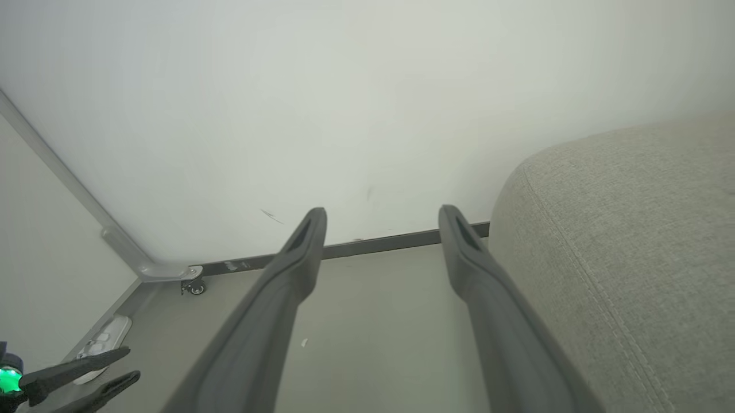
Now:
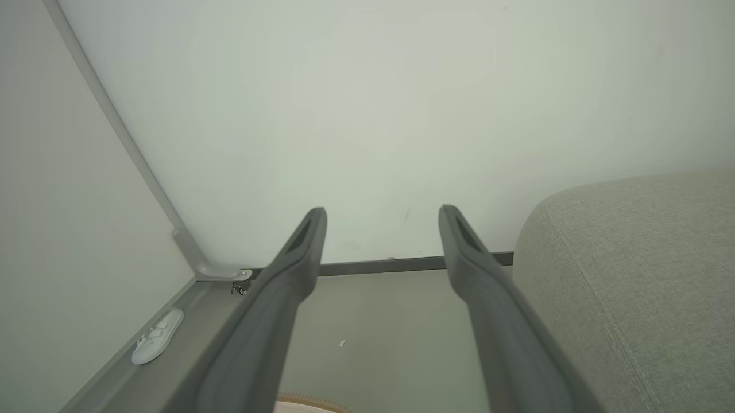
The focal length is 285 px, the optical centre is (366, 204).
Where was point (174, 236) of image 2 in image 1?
[104, 236]
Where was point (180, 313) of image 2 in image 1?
[126, 321]
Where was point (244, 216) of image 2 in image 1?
[183, 206]
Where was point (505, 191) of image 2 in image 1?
[476, 155]
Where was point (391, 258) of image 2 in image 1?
[357, 239]
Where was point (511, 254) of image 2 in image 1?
[486, 226]
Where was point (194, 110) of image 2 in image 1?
[97, 82]
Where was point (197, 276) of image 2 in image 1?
[141, 278]
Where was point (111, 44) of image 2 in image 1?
out of view
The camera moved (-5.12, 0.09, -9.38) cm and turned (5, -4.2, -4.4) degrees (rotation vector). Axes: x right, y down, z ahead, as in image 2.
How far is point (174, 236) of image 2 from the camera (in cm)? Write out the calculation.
Match in image 1: (104, 236)
Lens distortion: too large to triangulate
Depth by eye ≈ 87.2 cm
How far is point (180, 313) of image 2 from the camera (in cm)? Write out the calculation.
Match in image 1: (126, 321)
Lens distortion: too large to triangulate
Depth by eye ≈ 87.1 cm
